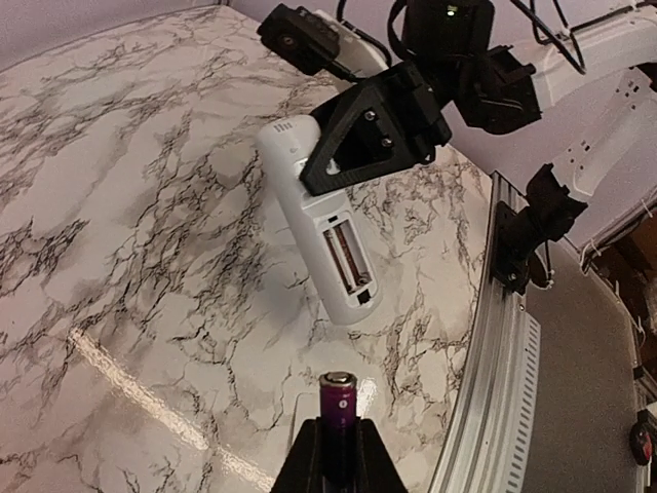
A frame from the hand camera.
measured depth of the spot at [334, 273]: 216mm.
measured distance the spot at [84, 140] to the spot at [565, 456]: 689mm.
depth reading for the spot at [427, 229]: 444mm.
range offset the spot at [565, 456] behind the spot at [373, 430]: 249mm.
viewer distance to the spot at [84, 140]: 290mm.
